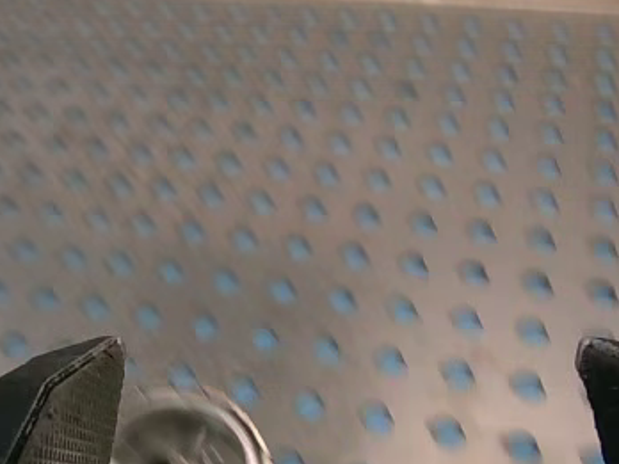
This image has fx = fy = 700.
the point at 207,219 depth from viewpoint (mm) ... 204
distance to the point at 452,4 minus distance to the point at 445,376 (mm) ... 98
the point at 11,63 depth from viewpoint (mm) ... 263
the point at 445,376 to the point at 422,272 dist (mm) ... 32
which farther the point at 20,9 or the point at 422,272 ... point at 20,9
distance from camera to the point at 239,450 (mm) ... 128
